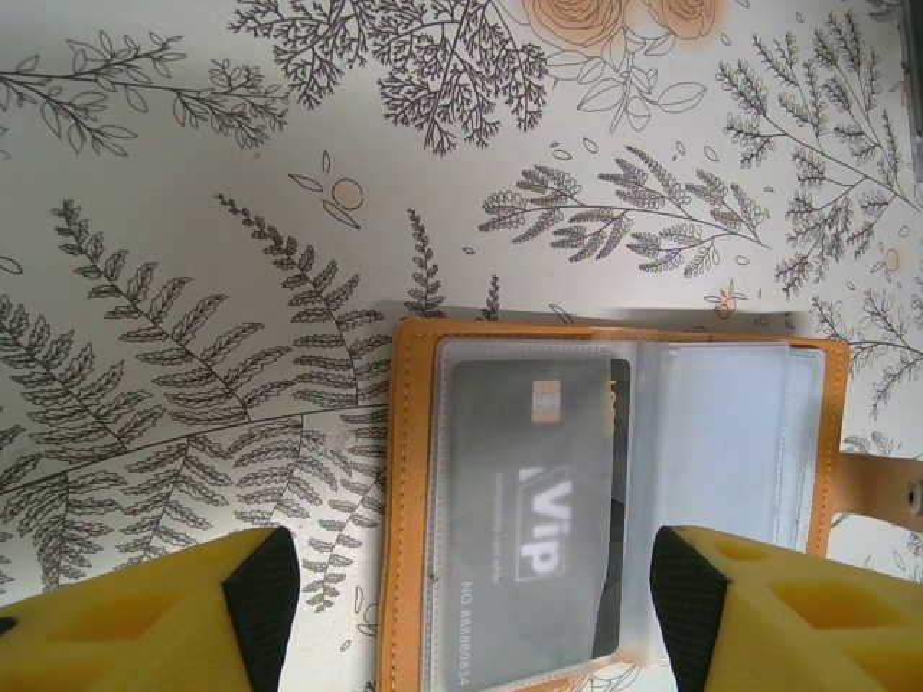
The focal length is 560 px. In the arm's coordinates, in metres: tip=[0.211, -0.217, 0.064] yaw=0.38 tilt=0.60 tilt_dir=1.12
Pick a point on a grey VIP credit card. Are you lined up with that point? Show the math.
Grey VIP credit card: at (527, 541)
Where the gripper would land if lowered straight down: (391, 482)
Error right in the image ~ 0.034 m
Error up in the image ~ -0.019 m
Image right, in the arm's axes = (cos(yaw), sin(yaw)) = (cos(0.38), sin(0.38)) = (0.929, 0.371)
Image up, in the arm's axes = (-sin(yaw), cos(yaw)) = (-0.371, 0.929)
Move = error right * image right + error up * image up = 0.034 * (0.929, 0.371) + (-0.019) * (-0.371, 0.929) = (0.039, -0.005) m
Goal = tip + move = (0.211, -0.217) + (0.039, -0.005) = (0.250, -0.222) m
Distance to move = sqrt(0.039**2 + (-0.005)**2) = 0.039 m
Lined up (within 0.02 m)? 0.039 >= 0.02, so no
